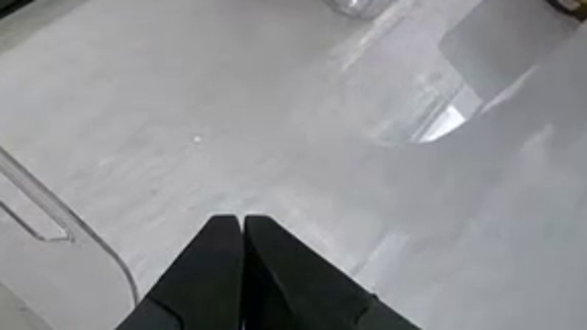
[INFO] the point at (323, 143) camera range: 17 inches
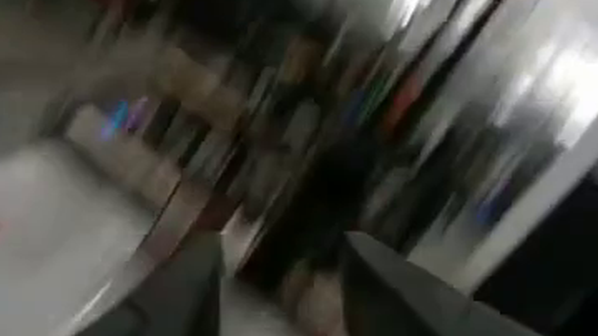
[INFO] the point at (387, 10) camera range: 139 inches
